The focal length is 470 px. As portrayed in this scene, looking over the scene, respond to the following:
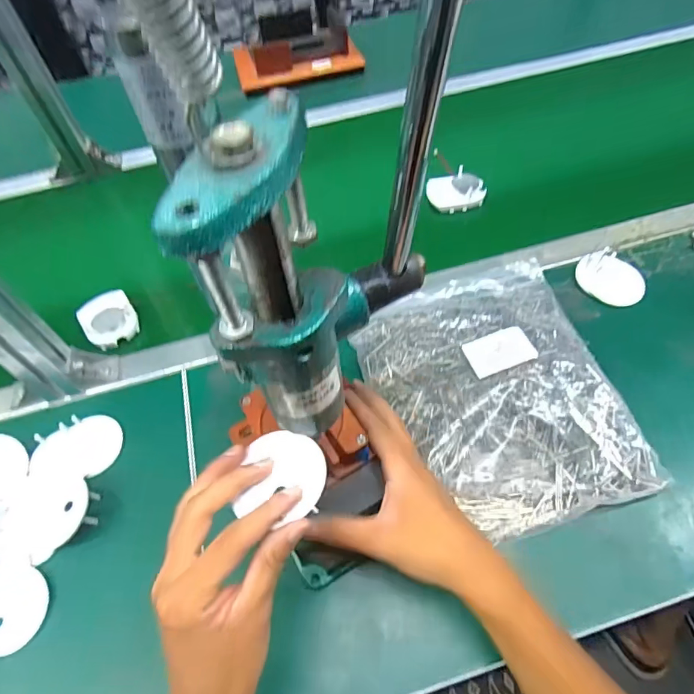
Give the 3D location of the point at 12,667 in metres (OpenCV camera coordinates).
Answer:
(-0.264, 0.253, 0.368)

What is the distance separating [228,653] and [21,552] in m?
0.278

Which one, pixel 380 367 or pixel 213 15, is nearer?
pixel 380 367

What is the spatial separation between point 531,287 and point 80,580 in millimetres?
525

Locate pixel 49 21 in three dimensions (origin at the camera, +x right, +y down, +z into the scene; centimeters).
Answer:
(-102.9, -112.4, 161.6)

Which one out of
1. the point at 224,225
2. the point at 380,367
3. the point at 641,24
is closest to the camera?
the point at 224,225

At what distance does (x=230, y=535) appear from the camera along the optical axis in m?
0.266

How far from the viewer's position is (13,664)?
0.370 m

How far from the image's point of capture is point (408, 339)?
47.8 centimetres

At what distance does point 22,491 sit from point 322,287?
0.407m

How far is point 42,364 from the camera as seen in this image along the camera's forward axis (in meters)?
0.459

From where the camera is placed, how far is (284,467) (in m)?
0.300

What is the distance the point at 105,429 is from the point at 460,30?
215.1 cm

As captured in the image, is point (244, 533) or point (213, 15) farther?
point (213, 15)

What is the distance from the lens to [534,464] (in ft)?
1.345

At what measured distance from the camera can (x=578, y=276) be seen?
540 millimetres

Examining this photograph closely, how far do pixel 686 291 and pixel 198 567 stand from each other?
572mm

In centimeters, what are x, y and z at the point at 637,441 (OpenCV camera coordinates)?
(24.9, 8.1, 40.2)

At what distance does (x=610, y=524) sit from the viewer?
1.311 feet

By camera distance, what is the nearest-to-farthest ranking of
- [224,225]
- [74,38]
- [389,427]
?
[224,225] → [389,427] → [74,38]

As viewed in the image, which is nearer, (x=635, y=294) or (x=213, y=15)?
(x=635, y=294)

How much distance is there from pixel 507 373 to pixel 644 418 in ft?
0.468

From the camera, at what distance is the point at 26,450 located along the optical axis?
0.462 meters
